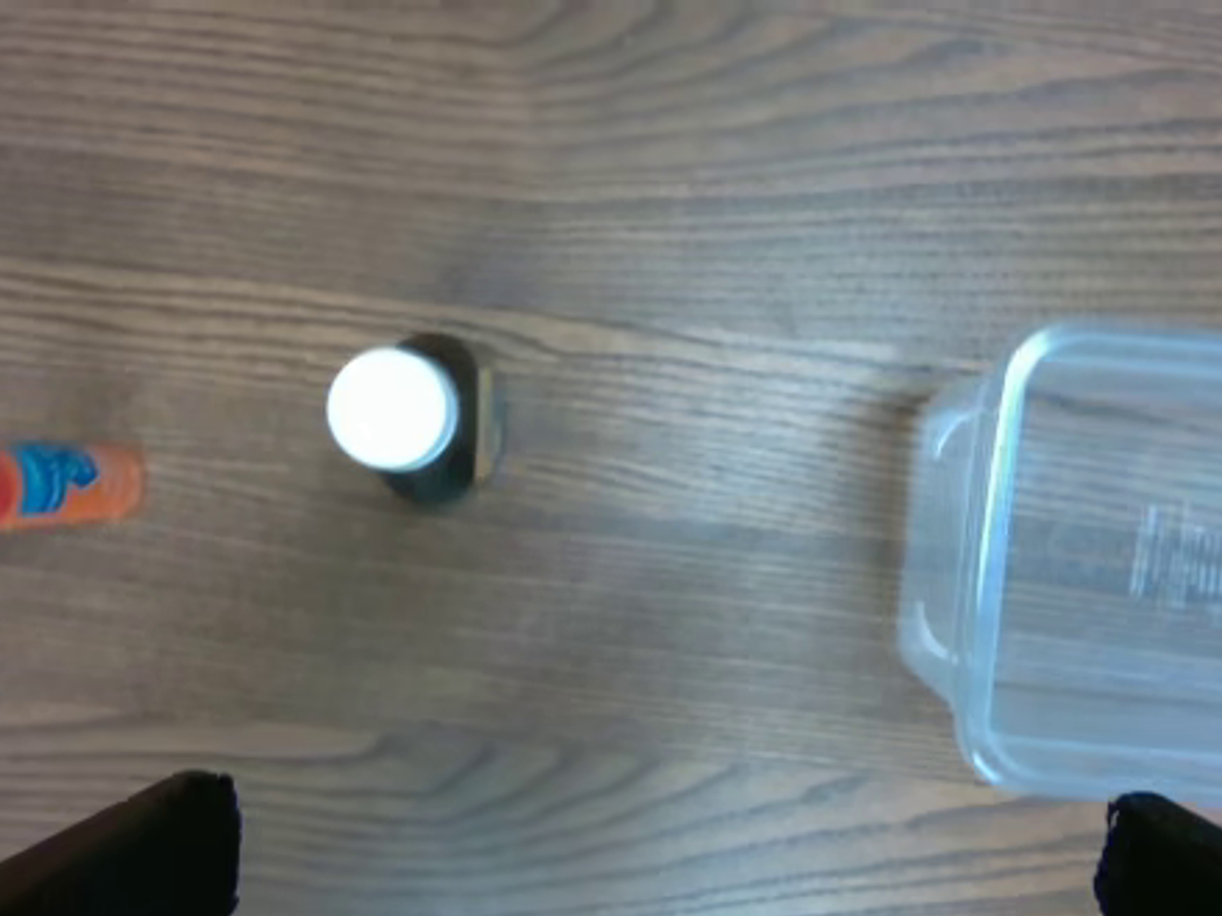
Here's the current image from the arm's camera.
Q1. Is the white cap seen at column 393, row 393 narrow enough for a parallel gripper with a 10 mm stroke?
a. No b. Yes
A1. a.

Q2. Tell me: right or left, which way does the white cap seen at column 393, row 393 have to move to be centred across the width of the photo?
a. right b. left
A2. a.

